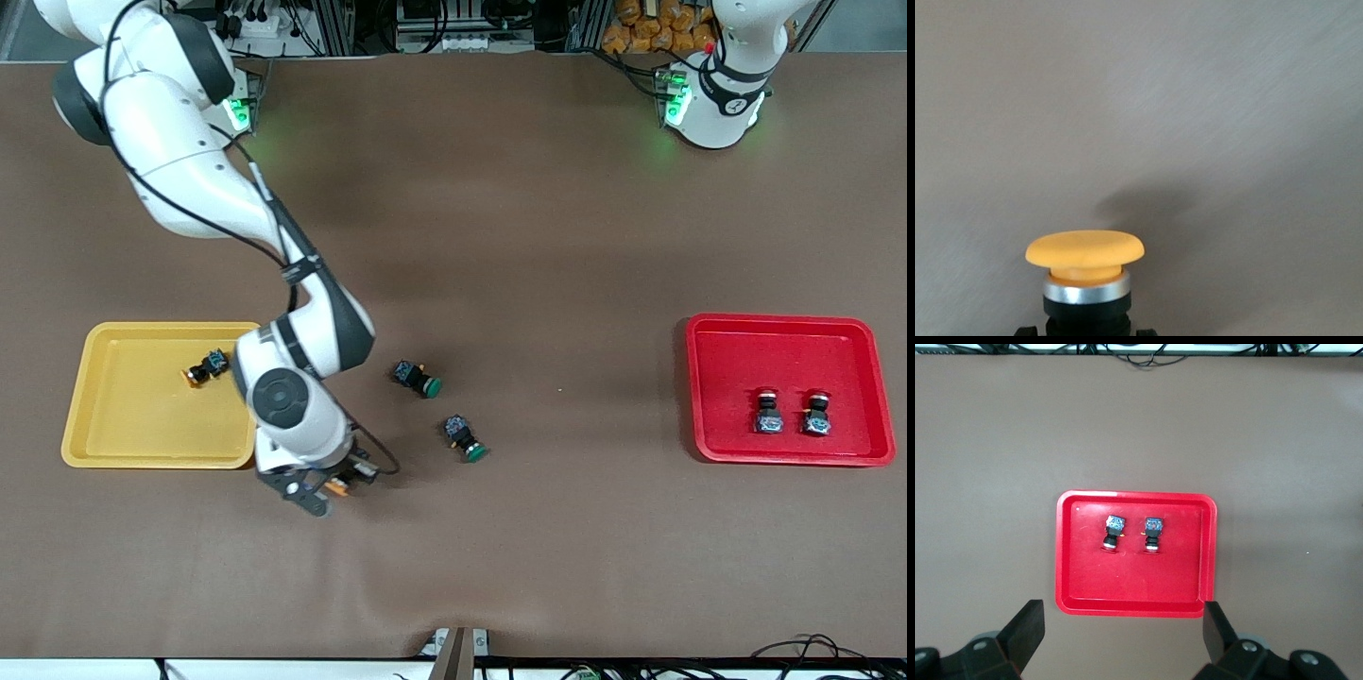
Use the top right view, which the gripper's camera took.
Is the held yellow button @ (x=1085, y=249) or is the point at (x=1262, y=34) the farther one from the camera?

point at (x=1262, y=34)

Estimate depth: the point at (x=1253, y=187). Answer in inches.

6.8

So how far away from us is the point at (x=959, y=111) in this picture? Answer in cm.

17.6

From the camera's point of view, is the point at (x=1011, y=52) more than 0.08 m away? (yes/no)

yes

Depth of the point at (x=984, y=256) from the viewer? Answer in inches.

7.0

